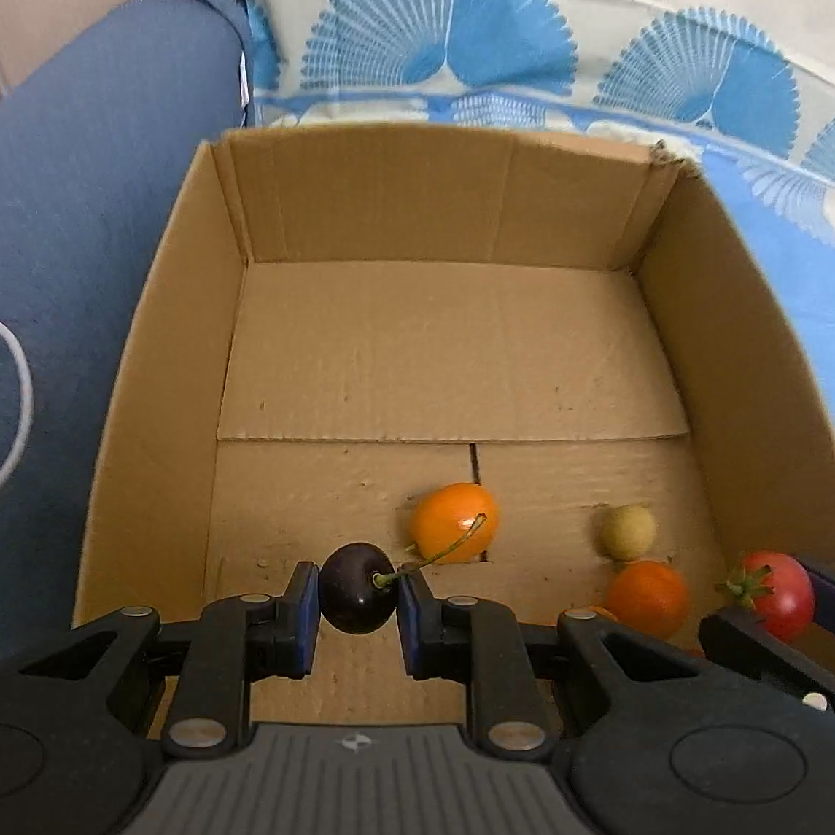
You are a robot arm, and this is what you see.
Q1. Would the claim 'the orange fruit at (x=647, y=599) sits to the left of the dark cherry at (x=354, y=593) from the camera's view' be a mistake?
1. yes
2. no
A1. 1

Q2. Would a block dropped immediately to the image-right of the dark cherry at (x=354, y=593) crowd the space between the dark cherry at (x=354, y=593) and the small pale green fruit at (x=626, y=531)?
1. yes
2. no
A2. 1

Q3. If crop_x is updated from the small pale green fruit at (x=626, y=531)'s center x to the orange-yellow fruit at (x=454, y=521)'s center x, does the crop move toward the right or left?
1. right
2. left
A3. 2

Q4. Hooking the orange fruit at (x=647, y=599) and towing it rightward across the picture would take it which way, away from the centre or toward the centre?
1. toward the centre
2. away from the centre
A4. 2

